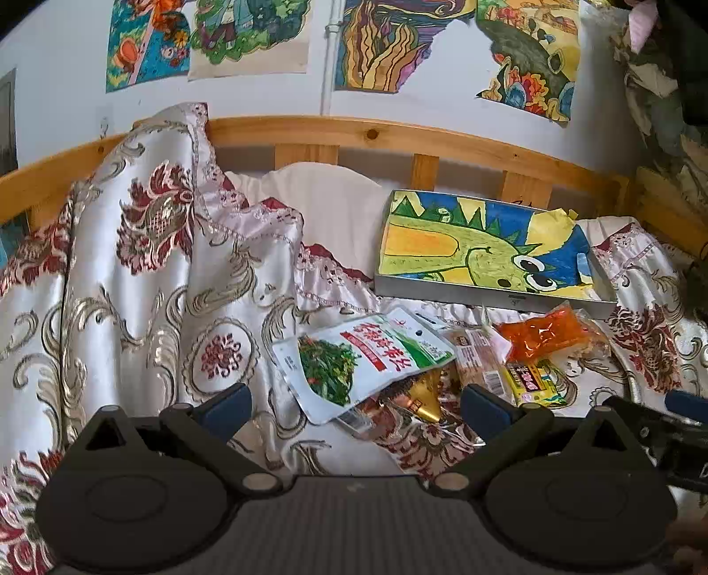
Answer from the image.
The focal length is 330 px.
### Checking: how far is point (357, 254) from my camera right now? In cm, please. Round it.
48 centimetres

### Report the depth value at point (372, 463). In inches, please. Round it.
8 inches

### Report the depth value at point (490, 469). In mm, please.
62 millimetres

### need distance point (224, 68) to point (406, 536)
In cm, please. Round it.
74 centimetres

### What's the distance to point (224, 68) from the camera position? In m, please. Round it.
0.49 metres

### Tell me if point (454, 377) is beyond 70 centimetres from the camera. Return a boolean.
false

